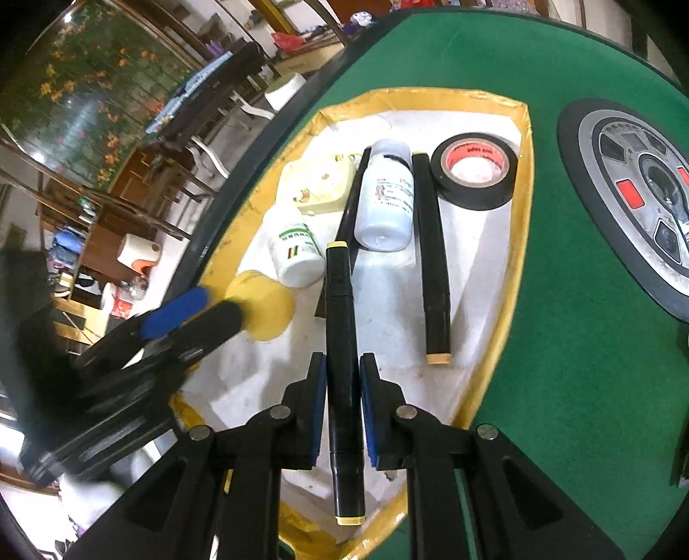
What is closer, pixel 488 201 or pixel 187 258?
pixel 488 201

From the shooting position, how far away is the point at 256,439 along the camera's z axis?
0.218 feet

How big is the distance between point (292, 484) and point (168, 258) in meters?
2.23

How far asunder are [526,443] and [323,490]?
12.1 cm

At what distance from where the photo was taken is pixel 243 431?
6.9 centimetres

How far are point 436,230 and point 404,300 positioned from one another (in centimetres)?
4.4

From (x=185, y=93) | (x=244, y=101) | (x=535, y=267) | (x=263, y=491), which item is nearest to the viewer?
(x=263, y=491)

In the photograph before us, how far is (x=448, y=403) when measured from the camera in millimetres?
119

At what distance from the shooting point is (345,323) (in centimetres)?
12.2

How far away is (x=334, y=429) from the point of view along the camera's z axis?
100 millimetres

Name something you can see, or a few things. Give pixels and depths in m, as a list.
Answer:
- black marker (339, 344): 0.117 m

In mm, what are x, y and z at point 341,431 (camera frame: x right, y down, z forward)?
(-1, 58, 99)

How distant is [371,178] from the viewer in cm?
15.1

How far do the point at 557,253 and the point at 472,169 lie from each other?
0.250 feet

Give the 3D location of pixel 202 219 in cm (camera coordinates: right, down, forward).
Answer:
(-17.0, -8.5, 28.0)

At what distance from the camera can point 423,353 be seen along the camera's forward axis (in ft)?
0.44

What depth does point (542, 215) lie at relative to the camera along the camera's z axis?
0.420ft

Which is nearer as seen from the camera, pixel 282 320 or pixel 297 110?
pixel 282 320
